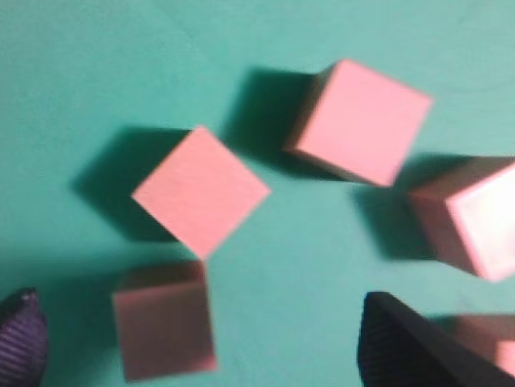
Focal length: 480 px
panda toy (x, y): not in this picture
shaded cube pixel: (165, 332)
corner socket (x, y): no corner socket in view
